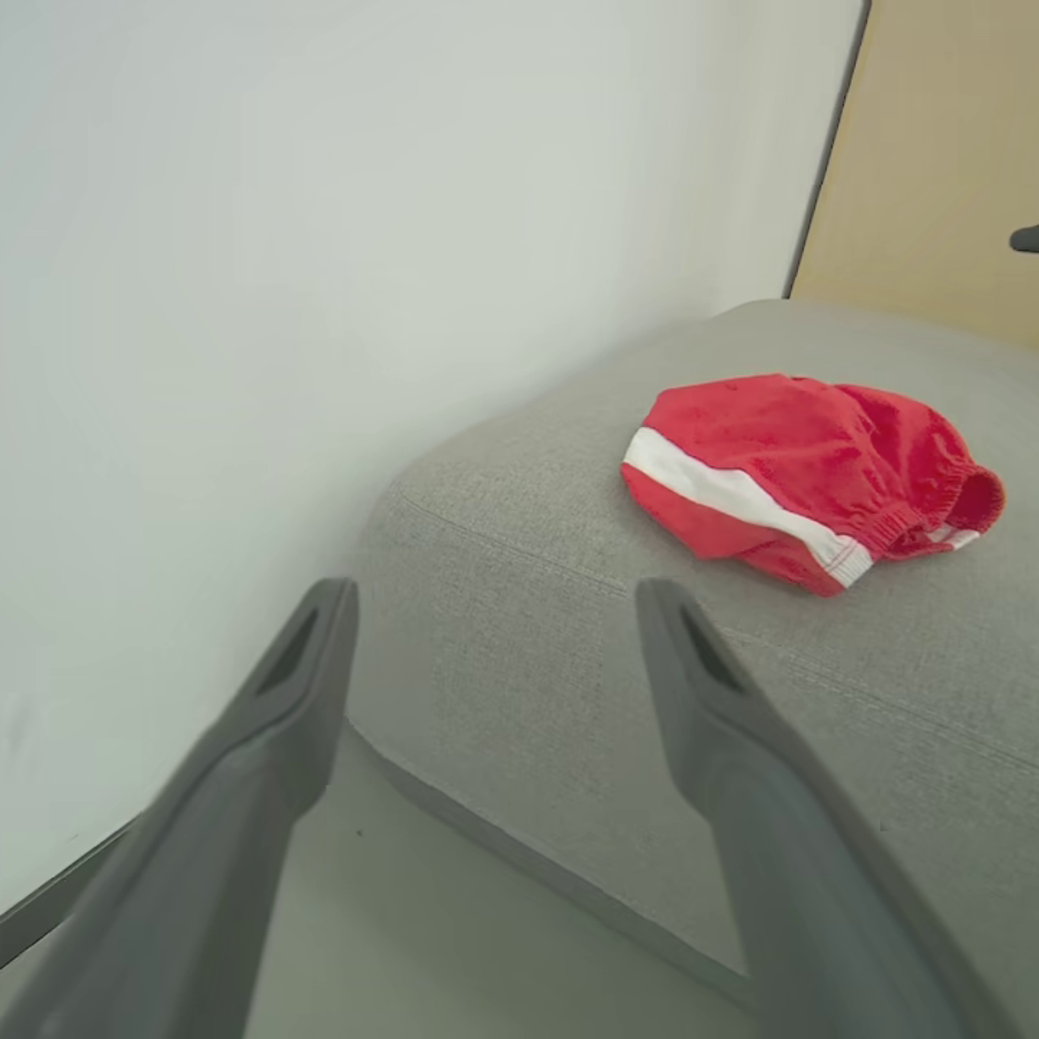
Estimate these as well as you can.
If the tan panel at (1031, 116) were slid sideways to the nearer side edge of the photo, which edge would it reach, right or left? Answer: right
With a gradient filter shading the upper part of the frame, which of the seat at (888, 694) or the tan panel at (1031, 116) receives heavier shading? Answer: the tan panel
